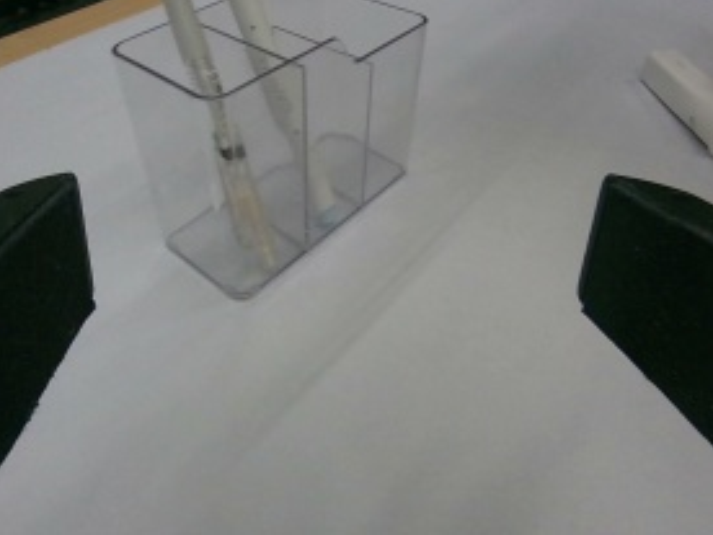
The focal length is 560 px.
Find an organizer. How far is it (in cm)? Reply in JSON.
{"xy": [319, 115], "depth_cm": 22.1}
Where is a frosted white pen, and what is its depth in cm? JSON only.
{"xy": [254, 29], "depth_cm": 23.8}
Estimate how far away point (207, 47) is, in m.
0.226
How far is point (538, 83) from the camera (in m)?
0.373
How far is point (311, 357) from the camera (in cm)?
22.6
